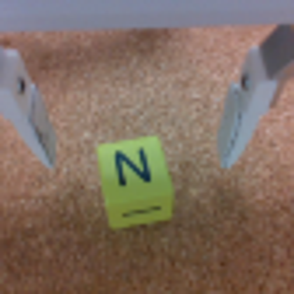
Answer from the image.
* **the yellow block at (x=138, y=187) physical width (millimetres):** 33
